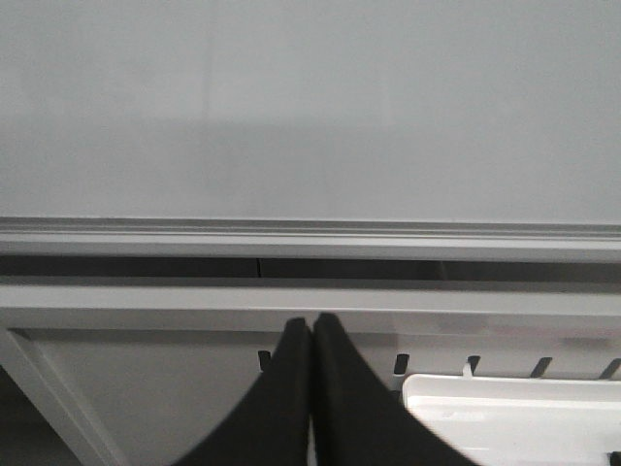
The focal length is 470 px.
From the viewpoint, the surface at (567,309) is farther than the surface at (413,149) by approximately 5.5 centimetres.
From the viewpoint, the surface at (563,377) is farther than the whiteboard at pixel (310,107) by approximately 11.6 centimetres.
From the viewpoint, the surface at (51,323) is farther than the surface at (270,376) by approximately 18.2 centimetres.
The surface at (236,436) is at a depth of 6.7 centimetres.
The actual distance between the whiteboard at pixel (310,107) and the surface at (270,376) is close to 12.0 centimetres.
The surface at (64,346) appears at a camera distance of 29.2 centimetres.
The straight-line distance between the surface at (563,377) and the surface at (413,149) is 19.9 centimetres.
